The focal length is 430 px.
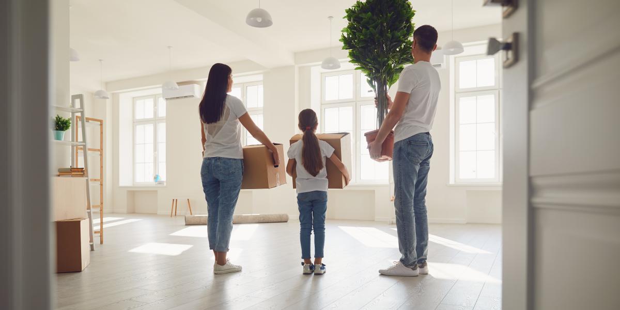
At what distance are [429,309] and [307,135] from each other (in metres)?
1.32

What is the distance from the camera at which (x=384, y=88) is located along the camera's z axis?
9.79 feet

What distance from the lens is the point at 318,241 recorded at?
9.26ft

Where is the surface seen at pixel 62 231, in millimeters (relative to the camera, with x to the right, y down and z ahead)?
(-1874, 580, 3275)

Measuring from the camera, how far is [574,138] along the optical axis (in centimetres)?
75

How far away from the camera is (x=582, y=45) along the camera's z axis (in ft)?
2.43

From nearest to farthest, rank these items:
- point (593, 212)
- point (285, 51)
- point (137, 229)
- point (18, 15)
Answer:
point (593, 212)
point (18, 15)
point (137, 229)
point (285, 51)

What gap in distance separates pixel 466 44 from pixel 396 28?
4.73m

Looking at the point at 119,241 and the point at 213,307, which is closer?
the point at 213,307

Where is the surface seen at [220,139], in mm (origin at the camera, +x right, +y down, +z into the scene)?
(-585, -100, 2828)

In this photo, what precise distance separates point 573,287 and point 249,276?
7.58 feet

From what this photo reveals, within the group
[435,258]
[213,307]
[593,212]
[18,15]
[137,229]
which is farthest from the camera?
[137,229]

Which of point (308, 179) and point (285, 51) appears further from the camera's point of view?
point (285, 51)

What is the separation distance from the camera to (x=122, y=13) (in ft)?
20.5

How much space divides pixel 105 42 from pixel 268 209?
4192mm

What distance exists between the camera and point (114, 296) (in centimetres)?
239

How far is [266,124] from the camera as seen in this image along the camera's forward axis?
8.55m

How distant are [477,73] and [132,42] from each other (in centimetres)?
604

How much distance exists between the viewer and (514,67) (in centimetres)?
95

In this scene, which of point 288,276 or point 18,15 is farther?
point 288,276

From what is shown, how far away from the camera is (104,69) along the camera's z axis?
9.31 metres

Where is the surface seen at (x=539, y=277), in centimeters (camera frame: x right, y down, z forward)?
(46, 25, 87)

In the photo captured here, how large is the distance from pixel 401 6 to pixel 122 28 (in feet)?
18.0
